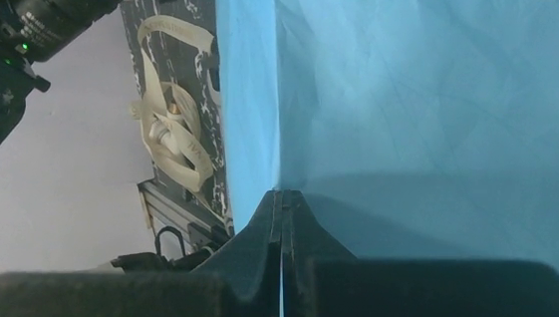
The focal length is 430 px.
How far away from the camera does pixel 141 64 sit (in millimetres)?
676

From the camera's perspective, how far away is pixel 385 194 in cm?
18.0

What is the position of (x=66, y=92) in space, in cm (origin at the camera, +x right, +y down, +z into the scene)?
(-37.1, -11.6, 75.4)

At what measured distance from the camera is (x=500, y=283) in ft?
0.107

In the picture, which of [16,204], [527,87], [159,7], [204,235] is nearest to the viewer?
[527,87]

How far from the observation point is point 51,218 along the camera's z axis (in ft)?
2.570

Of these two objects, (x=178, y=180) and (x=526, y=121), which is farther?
(x=178, y=180)

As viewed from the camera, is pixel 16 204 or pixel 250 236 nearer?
pixel 250 236

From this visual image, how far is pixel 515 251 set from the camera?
0.609 ft

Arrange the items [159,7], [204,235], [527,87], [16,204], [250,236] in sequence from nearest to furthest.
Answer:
[250,236] → [527,87] → [159,7] → [204,235] → [16,204]

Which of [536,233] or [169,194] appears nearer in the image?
[536,233]

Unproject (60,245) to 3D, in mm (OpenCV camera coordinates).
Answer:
(-401, 159, 802)

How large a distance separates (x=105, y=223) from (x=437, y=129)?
2.589 ft

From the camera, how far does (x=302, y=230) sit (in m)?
0.101

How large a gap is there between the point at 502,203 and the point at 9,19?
327mm

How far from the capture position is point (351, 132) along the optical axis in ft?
0.593

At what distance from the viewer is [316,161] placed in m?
0.179

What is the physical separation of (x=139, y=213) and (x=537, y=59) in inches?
32.39

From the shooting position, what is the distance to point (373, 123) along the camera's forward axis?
18.0 cm

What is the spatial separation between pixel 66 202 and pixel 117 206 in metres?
0.092

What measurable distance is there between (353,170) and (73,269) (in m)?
0.795

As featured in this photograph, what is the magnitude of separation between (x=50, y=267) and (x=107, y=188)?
170 mm

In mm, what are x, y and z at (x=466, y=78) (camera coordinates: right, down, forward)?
(77, -33, 173)
